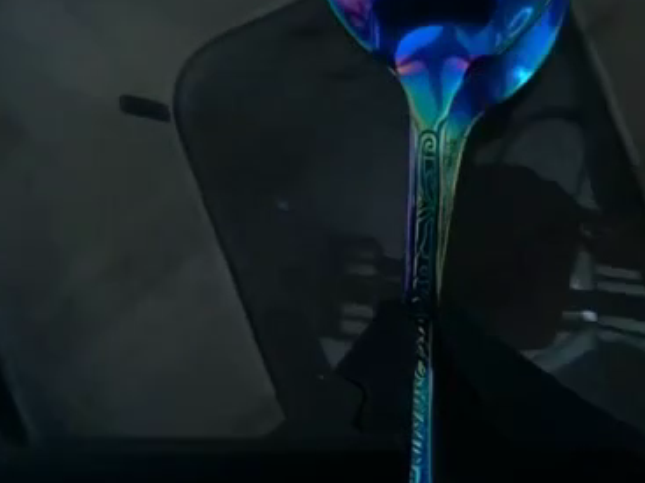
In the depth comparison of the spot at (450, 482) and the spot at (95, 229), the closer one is the spot at (450, 482).
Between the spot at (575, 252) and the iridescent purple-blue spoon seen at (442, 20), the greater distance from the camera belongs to the spot at (575, 252).
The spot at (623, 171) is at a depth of 15.0 cm.
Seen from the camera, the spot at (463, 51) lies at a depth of 8.5 cm.
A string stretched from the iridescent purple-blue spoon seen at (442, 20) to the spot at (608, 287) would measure 10.4 cm.
